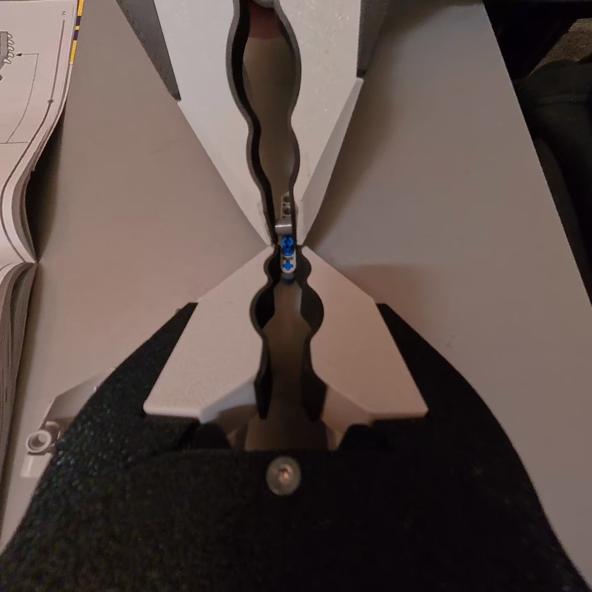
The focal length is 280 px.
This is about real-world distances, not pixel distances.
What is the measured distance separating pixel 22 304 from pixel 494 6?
0.409m

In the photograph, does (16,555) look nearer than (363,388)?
Yes

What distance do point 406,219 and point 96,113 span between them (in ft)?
0.643

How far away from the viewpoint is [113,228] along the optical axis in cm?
15.1

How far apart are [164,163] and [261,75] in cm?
8.6

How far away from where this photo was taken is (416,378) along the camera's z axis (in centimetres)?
7.4

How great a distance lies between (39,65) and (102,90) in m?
0.046

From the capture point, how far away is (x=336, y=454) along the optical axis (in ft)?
0.180

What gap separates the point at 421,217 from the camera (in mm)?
159

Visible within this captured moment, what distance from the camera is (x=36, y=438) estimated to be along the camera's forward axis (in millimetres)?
108

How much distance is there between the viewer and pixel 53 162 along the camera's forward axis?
15.6 centimetres

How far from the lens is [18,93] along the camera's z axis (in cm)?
16.3

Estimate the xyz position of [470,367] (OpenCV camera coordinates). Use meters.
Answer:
(0.085, 0.034, 0.145)

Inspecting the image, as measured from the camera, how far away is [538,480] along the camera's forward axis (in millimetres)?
136

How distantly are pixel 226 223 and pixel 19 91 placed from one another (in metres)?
0.158

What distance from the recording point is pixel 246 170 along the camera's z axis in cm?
10.6

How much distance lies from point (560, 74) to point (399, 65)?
11.4 centimetres

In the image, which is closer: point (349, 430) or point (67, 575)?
point (67, 575)

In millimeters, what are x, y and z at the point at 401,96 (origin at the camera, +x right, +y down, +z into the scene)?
(67, -126, 175)

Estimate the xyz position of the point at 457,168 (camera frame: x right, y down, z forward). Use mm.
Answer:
(95, -75, 166)
